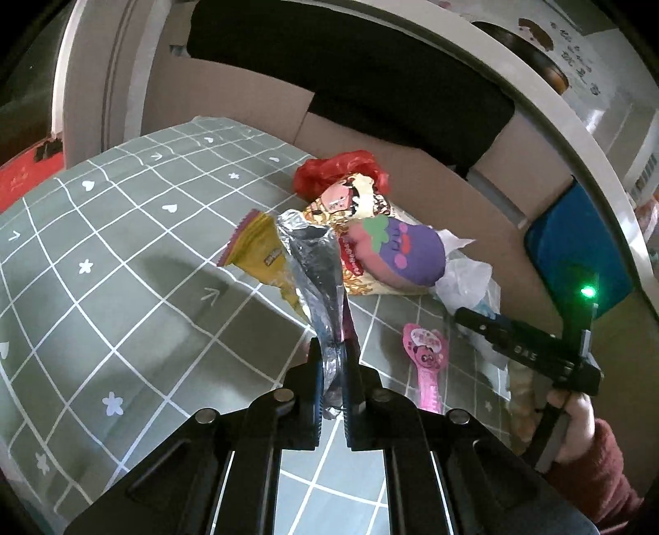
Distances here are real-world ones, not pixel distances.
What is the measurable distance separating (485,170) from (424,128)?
12.1cm

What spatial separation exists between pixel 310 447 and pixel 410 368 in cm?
15.8

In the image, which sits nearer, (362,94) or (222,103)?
(362,94)

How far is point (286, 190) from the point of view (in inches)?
11.43

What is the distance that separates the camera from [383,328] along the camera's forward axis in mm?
215

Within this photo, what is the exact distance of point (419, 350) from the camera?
7.59 inches

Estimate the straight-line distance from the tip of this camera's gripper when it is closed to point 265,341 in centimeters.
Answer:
5.0

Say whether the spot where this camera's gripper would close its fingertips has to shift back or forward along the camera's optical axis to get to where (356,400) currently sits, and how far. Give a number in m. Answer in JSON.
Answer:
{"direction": "back", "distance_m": 0.057}

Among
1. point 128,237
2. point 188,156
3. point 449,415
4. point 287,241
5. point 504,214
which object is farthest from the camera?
point 504,214

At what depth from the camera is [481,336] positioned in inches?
9.02

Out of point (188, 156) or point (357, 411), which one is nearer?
point (357, 411)

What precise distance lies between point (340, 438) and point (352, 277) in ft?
0.438

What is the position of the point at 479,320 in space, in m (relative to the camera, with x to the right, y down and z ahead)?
(0.145, 0.042, 0.214)

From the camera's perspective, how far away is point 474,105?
10.40 inches

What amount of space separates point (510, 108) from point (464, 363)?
0.371 m

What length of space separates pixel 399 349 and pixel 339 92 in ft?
1.238

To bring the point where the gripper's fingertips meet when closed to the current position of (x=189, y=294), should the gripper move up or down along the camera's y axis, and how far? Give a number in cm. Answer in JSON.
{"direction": "up", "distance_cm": 2.4}

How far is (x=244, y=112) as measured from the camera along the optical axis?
0.394 meters

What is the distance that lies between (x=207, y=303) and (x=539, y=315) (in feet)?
2.048

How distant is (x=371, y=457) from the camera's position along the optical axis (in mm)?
132

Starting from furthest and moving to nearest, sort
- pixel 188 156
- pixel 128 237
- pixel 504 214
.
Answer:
pixel 504 214, pixel 188 156, pixel 128 237

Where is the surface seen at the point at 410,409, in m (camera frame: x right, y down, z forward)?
(0.024, 0.040, 0.067)

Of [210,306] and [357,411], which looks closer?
[357,411]

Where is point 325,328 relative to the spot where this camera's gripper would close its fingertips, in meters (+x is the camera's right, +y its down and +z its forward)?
(-0.002, -0.014, -0.026)

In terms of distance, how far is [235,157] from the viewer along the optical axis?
29.4 cm

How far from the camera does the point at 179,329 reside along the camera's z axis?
133 mm

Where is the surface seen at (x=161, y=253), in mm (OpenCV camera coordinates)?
(-127, -18, 158)
